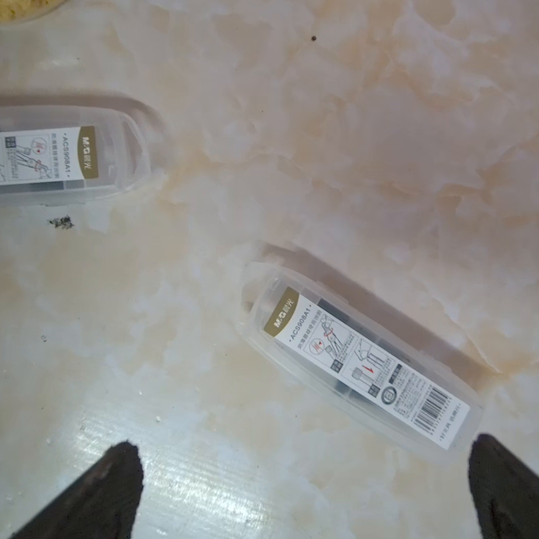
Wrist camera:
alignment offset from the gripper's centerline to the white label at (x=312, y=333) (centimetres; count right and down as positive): [0.2, 2.2]
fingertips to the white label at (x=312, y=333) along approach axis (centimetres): 8.3
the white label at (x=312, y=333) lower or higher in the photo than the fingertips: higher
